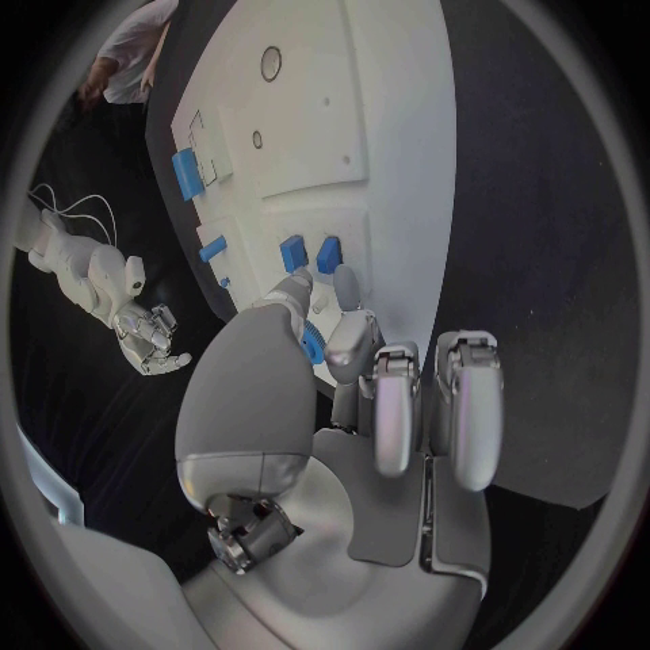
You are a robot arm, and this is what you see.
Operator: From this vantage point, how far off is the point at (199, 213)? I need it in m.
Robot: 0.254 metres
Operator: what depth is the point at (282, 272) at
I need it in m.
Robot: 0.191 metres
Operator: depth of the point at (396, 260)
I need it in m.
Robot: 0.119 metres
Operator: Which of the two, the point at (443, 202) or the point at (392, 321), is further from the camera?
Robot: the point at (392, 321)
